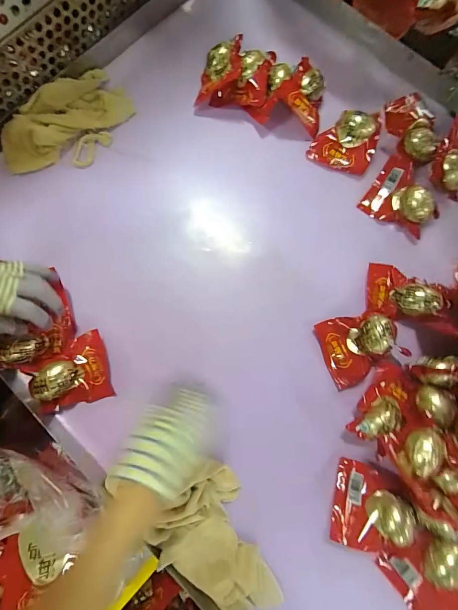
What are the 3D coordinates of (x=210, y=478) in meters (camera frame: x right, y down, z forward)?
(-0.024, 0.228, 0.424)

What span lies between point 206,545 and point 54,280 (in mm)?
402

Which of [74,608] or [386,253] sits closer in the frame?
[74,608]

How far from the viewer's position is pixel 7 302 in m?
0.38

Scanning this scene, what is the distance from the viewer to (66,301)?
1.583 feet

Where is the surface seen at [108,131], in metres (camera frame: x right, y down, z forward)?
(-0.200, -0.288, 0.537)

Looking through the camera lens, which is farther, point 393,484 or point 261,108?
point 261,108

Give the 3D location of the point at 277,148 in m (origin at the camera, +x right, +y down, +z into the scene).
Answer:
(0.080, -0.260, 0.537)

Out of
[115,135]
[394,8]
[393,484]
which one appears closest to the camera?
[393,484]

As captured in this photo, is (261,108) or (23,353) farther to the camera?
(261,108)

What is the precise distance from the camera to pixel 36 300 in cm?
40.7

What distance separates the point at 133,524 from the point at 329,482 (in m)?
0.26

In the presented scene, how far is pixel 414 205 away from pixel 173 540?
565 mm

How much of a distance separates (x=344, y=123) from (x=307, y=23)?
0.799 ft

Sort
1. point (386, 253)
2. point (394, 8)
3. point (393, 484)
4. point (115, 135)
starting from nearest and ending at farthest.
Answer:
1. point (393, 484)
2. point (386, 253)
3. point (115, 135)
4. point (394, 8)

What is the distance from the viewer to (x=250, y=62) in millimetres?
522

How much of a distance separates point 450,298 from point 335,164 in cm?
26.8

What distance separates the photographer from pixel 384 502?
15.82 inches

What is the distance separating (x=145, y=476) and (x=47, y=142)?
0.52 meters

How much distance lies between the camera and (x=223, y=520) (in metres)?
0.42

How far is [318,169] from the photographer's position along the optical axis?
527 millimetres

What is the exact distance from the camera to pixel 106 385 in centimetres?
46.8

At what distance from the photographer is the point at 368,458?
44.8cm
